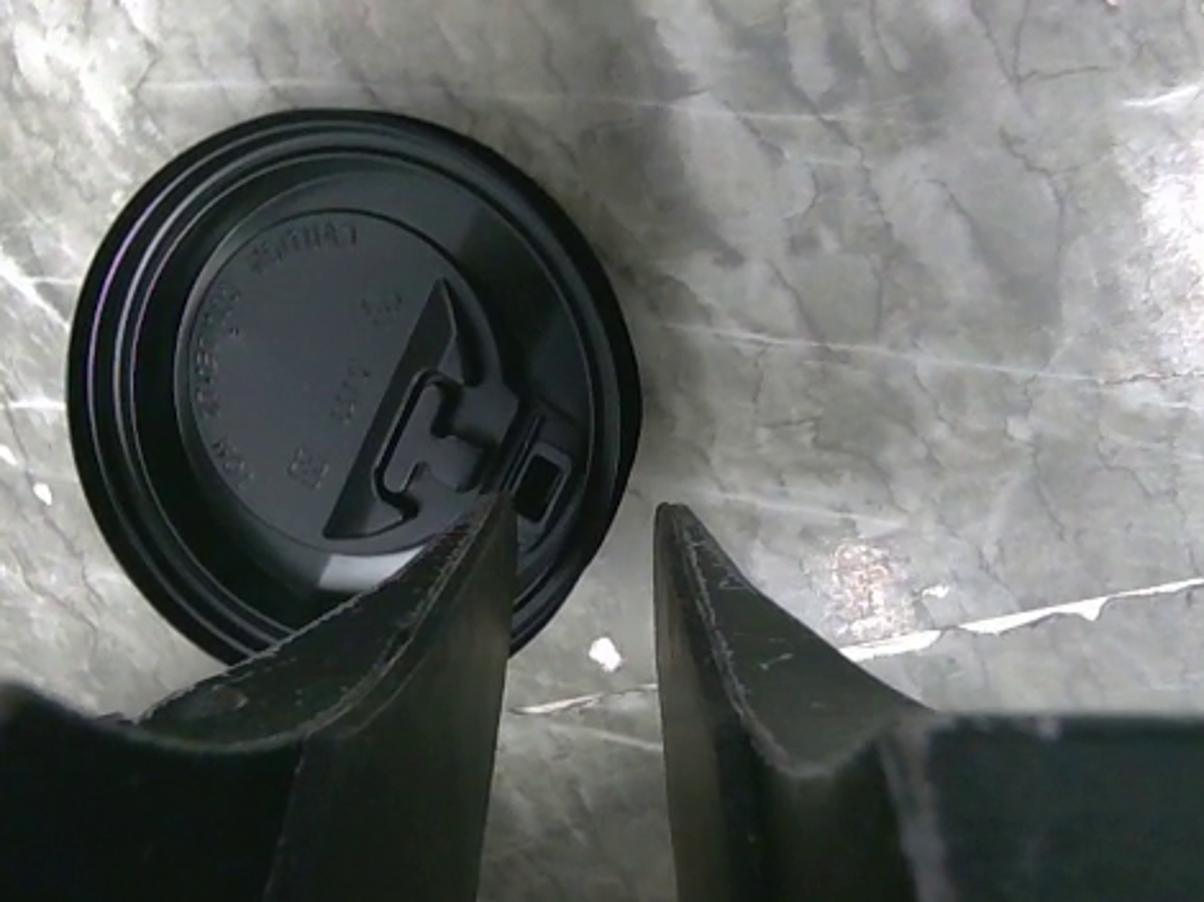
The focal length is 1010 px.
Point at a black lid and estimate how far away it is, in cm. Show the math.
Position in the image: (352, 331)
Opposite edges: (71, 394), (637, 369)
Apparent size = √((637 − 71)² + (394 − 369)²) = 567 px
Physical size ≈ 9.6 cm
Distance from the camera = focal length × physical size / apparent size = 1010 × 9.6 / 567 = 17.1 cm
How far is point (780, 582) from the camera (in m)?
0.177
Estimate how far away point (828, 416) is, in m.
0.167
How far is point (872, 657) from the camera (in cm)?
17.7
